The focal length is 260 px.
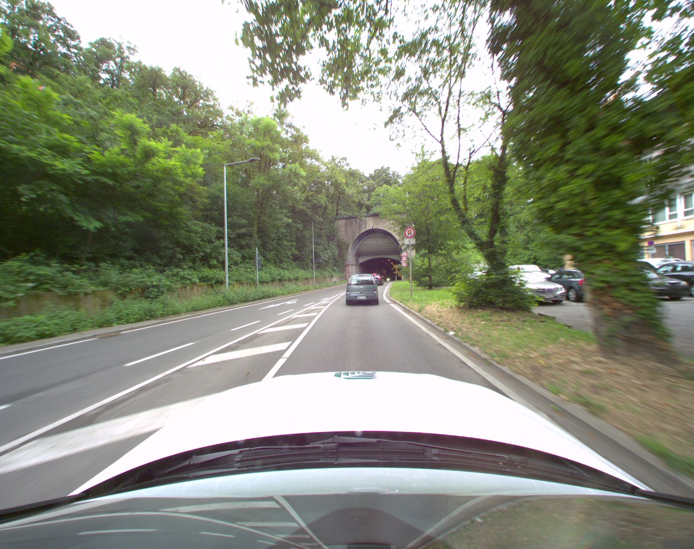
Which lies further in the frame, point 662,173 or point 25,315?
point 25,315

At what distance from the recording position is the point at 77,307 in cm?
853

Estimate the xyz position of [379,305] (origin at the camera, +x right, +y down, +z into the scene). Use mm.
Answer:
(1388, 1587, 13018)

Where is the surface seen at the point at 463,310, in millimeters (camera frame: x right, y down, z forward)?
(3594, 1186, 8349)

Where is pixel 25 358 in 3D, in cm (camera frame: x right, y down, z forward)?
(-699, 180, 557)

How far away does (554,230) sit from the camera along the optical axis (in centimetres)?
371

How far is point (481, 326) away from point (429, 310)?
315 cm

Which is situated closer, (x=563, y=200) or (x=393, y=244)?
(x=563, y=200)

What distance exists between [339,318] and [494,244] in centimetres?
557

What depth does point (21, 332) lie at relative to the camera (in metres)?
6.63

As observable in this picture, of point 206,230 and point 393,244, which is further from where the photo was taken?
point 393,244

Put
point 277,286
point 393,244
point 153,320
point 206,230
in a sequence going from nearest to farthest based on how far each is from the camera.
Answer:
point 153,320 → point 206,230 → point 277,286 → point 393,244

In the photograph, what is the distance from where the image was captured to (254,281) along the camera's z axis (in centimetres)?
1914

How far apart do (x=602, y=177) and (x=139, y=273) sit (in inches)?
582

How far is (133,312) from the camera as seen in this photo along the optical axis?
960cm

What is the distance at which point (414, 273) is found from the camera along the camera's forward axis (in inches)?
771

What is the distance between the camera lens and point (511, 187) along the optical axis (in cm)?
379

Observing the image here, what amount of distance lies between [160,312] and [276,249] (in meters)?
15.8

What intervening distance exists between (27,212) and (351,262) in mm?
46447

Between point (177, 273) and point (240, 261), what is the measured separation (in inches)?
272

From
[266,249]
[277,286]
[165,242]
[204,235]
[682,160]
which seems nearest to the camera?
[682,160]

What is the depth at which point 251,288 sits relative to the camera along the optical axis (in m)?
18.8

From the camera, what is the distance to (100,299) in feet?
30.3
